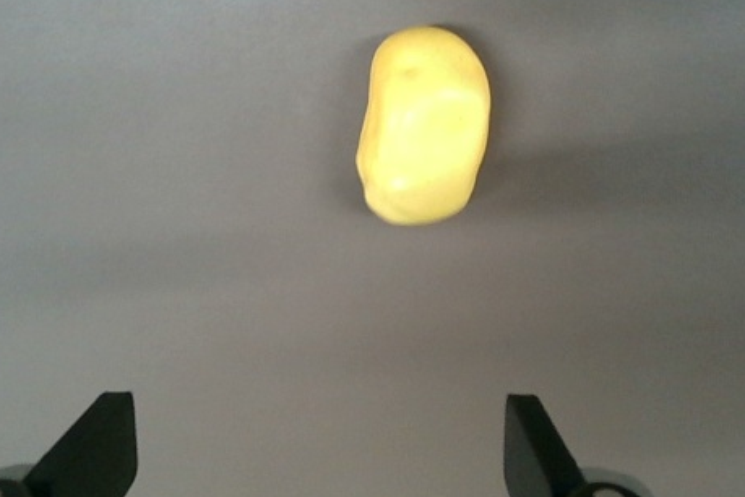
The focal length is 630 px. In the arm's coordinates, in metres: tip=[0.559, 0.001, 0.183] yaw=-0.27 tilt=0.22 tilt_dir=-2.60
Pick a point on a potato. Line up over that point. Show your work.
Potato: pixel (426, 125)
Where the gripper would land: (389, 236)
Gap right in the picture ~ 0.021 m
Gap up in the picture ~ 0.064 m
Picture right, in the arm's axes = (cos(yaw), sin(yaw)) = (cos(-0.27), sin(-0.27)) = (0.964, -0.267)
Picture up, in the arm's axes = (-sin(yaw), cos(yaw)) = (0.267, 0.964)
Move = gap right * picture right + gap up * picture up = 0.021 * (0.964, -0.267) + 0.064 * (0.267, 0.964) = (0.037, 0.056) m
Target = tip + move = (0.559, 0.001) + (0.037, 0.056) = (0.596, 0.057) m
Distance to move = sqrt(0.037**2 + 0.056**2) = 0.067 m
Lined up before moving (within 0.02 m)? 0.067 >= 0.02, so no
